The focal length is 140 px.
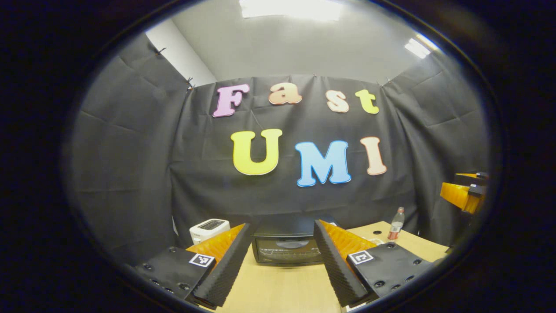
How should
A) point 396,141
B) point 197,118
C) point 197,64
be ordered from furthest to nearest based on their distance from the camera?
point 197,64 → point 197,118 → point 396,141

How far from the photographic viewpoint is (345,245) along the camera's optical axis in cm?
8.4

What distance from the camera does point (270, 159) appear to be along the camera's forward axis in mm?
950

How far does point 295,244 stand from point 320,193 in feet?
1.599

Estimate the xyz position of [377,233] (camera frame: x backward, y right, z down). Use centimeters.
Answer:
(-57.1, 60.7, 52.4)

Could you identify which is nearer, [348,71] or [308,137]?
[308,137]

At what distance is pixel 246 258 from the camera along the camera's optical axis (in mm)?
527

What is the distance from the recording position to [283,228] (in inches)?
21.24

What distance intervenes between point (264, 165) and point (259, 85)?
88.7 cm

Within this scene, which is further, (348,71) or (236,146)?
(348,71)

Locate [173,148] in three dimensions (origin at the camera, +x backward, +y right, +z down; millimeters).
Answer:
(-961, -885, -81)

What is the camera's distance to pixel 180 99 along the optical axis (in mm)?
1097

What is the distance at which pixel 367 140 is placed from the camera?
93.7cm

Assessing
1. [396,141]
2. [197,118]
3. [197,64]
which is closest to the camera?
[396,141]

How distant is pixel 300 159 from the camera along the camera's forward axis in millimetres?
942

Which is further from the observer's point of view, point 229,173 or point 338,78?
point 338,78

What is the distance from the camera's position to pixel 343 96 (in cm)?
107.9

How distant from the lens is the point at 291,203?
2.842 feet

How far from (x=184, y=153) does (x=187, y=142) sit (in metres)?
0.116

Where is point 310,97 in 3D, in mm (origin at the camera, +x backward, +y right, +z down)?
(-1095, 277, -572)

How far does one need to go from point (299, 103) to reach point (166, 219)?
1.487 m

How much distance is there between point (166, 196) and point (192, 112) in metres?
0.903

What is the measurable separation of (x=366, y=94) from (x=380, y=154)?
2.403 ft
